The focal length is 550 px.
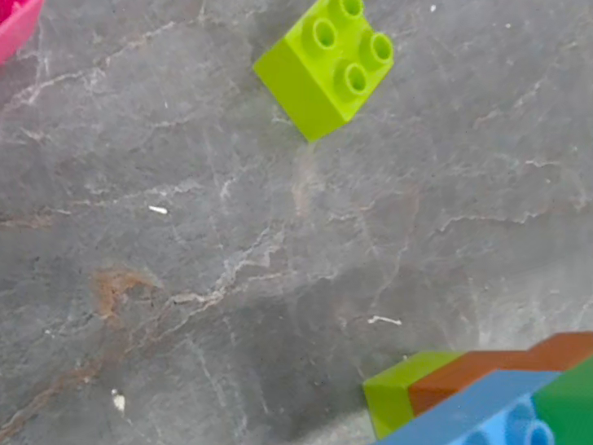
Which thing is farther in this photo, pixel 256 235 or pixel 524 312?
pixel 524 312

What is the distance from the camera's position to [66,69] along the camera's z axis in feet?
0.484

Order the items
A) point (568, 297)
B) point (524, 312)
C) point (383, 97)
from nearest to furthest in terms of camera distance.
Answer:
1. point (383, 97)
2. point (524, 312)
3. point (568, 297)

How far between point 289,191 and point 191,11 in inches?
2.46

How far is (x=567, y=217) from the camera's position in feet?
0.923

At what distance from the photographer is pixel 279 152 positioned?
189 mm

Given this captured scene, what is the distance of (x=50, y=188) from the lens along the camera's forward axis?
0.455ft

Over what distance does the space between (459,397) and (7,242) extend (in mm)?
125

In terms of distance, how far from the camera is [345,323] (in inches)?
7.58

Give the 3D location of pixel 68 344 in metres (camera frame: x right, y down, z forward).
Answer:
(-0.060, 0.030, 0.134)

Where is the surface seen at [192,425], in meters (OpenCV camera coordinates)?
(-0.030, 0.055, 0.151)

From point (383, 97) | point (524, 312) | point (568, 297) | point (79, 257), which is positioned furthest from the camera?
point (568, 297)

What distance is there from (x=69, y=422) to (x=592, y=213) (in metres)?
0.255

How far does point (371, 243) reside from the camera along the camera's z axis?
206mm

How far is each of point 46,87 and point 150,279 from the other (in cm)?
5.8

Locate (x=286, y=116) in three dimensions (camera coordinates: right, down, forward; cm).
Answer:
(-0.6, -3.3, 19.3)

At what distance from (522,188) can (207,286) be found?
0.524 ft

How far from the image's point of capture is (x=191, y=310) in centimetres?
15.8

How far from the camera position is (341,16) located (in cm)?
18.3

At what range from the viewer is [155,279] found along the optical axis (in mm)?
153

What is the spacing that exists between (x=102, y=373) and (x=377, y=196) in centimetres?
11.8

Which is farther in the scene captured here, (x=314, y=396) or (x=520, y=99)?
(x=520, y=99)
